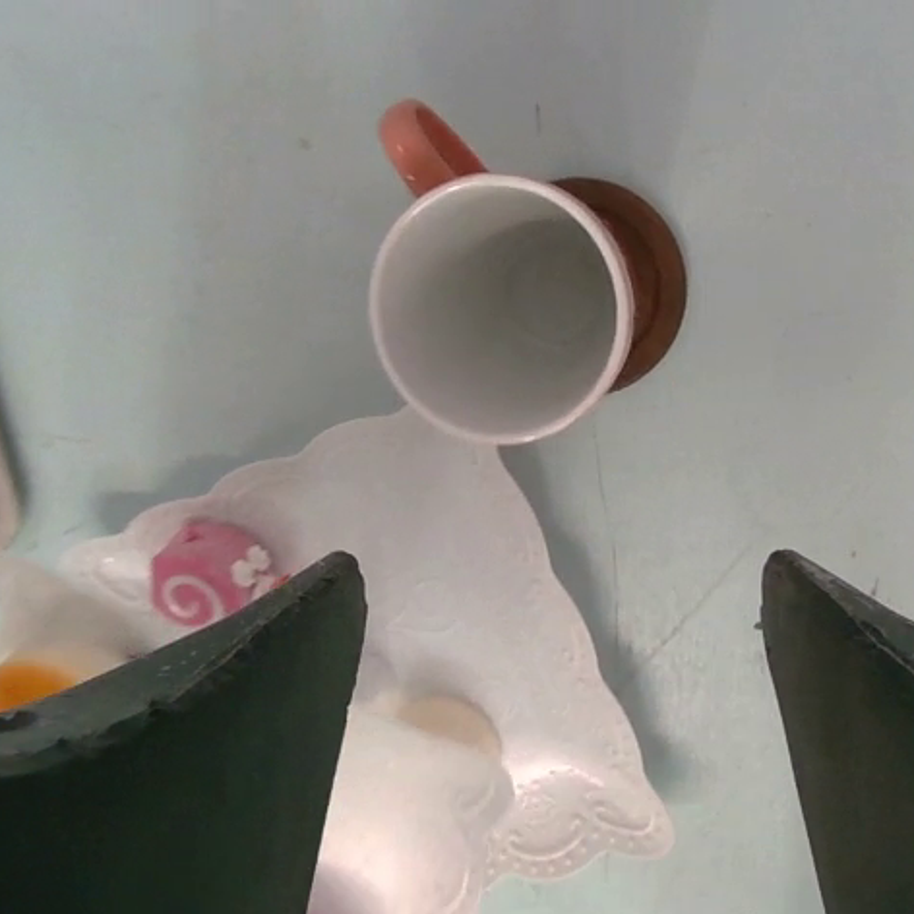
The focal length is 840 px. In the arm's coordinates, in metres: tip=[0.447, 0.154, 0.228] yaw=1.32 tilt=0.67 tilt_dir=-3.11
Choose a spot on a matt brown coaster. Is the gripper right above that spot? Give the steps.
Matt brown coaster: at (655, 252)
Spot straight below the gripper: (674, 383)
Offset right in the image ≈ -0.008 m
Offset up in the image ≈ 0.055 m
Image right, in the arm's axes = (cos(yaw), sin(yaw)) = (cos(1.32), sin(1.32)) = (0.248, 0.969)
Image up, in the arm's axes = (-sin(yaw), cos(yaw)) = (-0.969, 0.248)
Move = offset right × image right + offset up × image up = -0.008 × (0.248, 0.969) + 0.055 × (-0.969, 0.248) = (-0.055, 0.006) m
Target = tip + move = (0.447, 0.154) + (-0.055, 0.006) = (0.392, 0.160) m
Distance to move = √((-0.055)² + 0.006²) = 0.055 m
Lined up (within 0.02 m)? 0.055 ≥ 0.02, so no
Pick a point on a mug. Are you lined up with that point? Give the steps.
Mug: at (500, 308)
Spot straight below the gripper: (674, 383)
Offset right in the image ≈ -0.070 m
Offset up in the image ≈ 0.033 m
Image right, in the arm's axes = (cos(yaw), sin(yaw)) = (cos(1.32), sin(1.32)) = (0.248, 0.969)
Image up, in the arm's axes = (-sin(yaw), cos(yaw)) = (-0.969, 0.248)
Move = offset right × image right + offset up × image up = -0.070 × (0.248, 0.969) + 0.033 × (-0.969, 0.248) = (-0.049, -0.060) m
Target = tip + move = (0.447, 0.154) + (-0.049, -0.060) = (0.398, 0.094) m
Distance to move = √((-0.049)² + (-0.060)²) = 0.077 m
Lined up (within 0.02 m)? 0.077 ≥ 0.02, so no
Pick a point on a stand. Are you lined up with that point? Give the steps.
Stand: at (508, 579)
Spot straight below the gripper: (674, 383)
Offset right in the image ≈ -0.074 m
Offset up in the image ≈ -0.092 m
Image right, in the arm's axes = (cos(yaw), sin(yaw)) = (cos(1.32), sin(1.32)) = (0.248, 0.969)
Image up, in the arm's axes = (-sin(yaw), cos(yaw)) = (-0.969, 0.248)
Move = offset right × image right + offset up × image up = -0.074 × (0.248, 0.969) + (-0.092) × (-0.969, 0.248) = (0.071, -0.095) m
Target = tip + move = (0.447, 0.154) + (0.071, -0.095) = (0.518, 0.059) m
Distance to move = √(0.071² + (-0.095)²) = 0.119 m
Lined up (within 0.02 m)? 0.119 ≥ 0.02, so no
